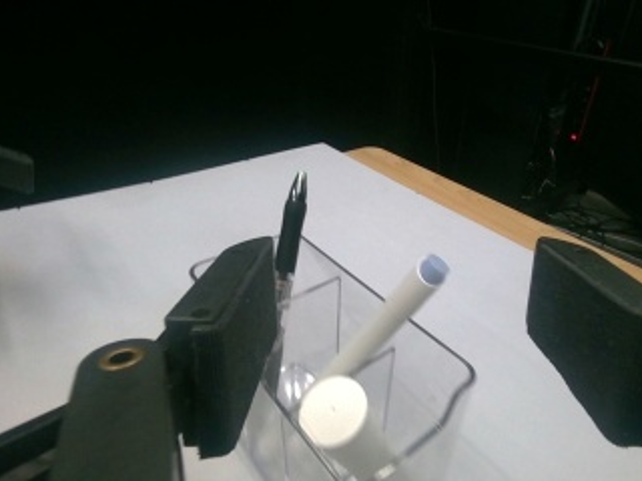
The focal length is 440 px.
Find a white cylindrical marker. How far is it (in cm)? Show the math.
Location: (340, 427)
Endpoints: (324, 450), (368, 406)
Apparent size = √((368 - 324)² + (450 - 406)²) = 62 px
Real size ≈ 2.1 cm
Depth = focal length · real size / apparent size = 440 · 2.1 / 62 = 14.9 cm
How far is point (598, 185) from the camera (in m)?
1.808
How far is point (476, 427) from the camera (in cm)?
25.5
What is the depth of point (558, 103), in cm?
176.7
